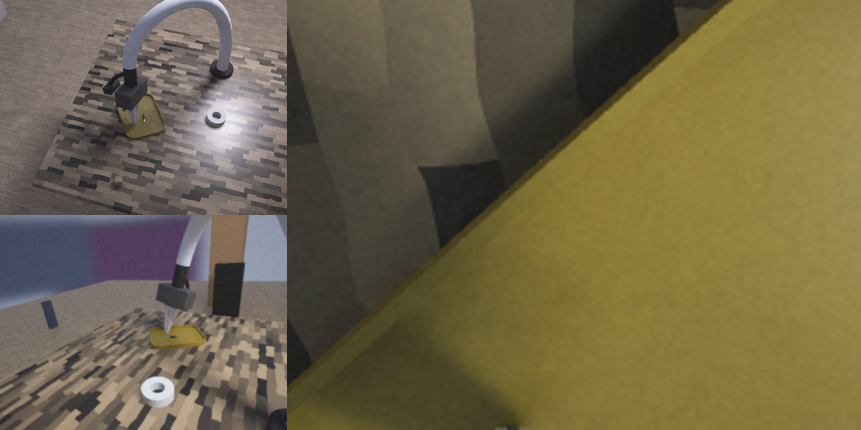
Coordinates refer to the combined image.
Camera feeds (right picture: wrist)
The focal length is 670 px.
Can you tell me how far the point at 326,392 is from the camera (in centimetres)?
13.9

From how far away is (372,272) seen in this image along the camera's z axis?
0.131 m

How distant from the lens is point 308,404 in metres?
0.141

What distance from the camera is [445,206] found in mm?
124
